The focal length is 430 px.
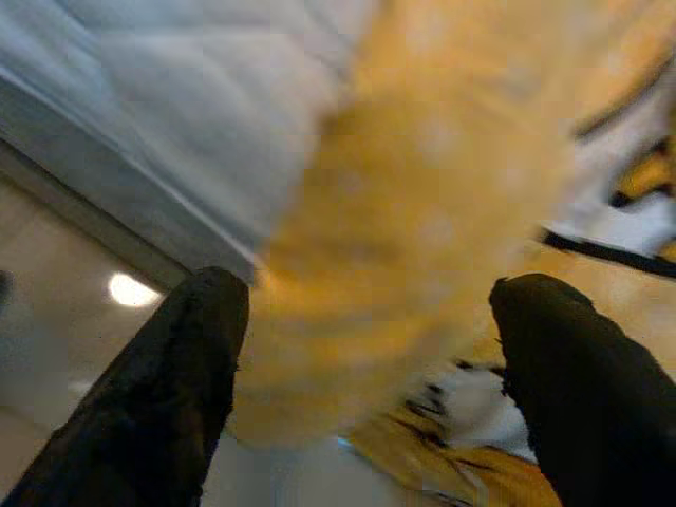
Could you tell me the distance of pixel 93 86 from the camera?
0.681 feet

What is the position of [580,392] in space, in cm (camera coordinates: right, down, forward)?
(4.0, 2.4, 7.1)

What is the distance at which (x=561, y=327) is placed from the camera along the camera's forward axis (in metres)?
0.078

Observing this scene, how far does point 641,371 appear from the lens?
64mm

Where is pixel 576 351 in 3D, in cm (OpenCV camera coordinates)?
(4.1, 1.8, 7.3)

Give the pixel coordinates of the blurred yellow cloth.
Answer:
(423, 211)

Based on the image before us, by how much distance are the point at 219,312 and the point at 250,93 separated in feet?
0.431

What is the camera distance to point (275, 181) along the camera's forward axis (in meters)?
0.208

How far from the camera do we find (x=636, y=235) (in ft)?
0.584

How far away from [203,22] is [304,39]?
1.68 inches

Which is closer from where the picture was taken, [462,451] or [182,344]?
[182,344]

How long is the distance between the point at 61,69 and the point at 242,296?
0.183m

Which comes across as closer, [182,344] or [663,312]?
[182,344]

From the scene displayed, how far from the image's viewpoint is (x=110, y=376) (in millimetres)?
62

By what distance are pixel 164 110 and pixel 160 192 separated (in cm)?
7.3

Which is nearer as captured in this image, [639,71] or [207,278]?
[207,278]

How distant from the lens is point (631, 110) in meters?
0.180

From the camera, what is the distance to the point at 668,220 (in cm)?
17.6
